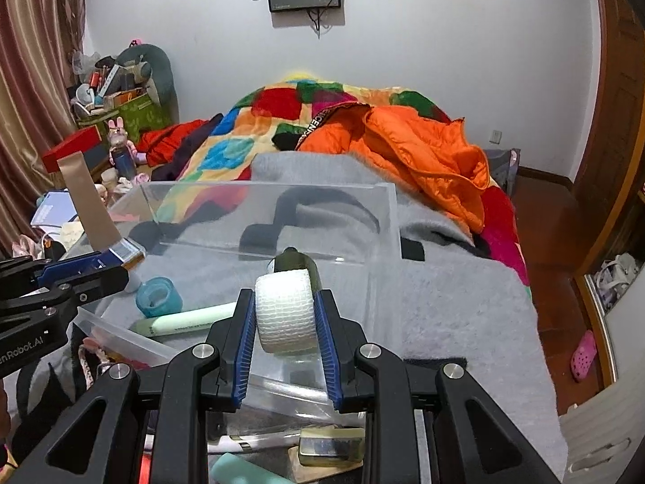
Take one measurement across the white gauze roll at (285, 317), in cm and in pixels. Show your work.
Actual span ≈ 3.6 cm
Edges: (281, 271), (288, 351)
Span in pixels = sqrt((288 - 281)^2 + (351 - 271)^2) = 80 px
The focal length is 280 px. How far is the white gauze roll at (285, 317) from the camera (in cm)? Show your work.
Depth = focal length * actual span / span in pixels = 280 * 3.6 / 80 = 12.6 cm
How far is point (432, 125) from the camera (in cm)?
59.5
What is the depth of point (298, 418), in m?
0.14
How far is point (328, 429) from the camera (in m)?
0.11
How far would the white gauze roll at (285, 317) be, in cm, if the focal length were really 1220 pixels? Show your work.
Depth = focal length * actual span / span in pixels = 1220 * 3.6 / 80 = 54.9 cm
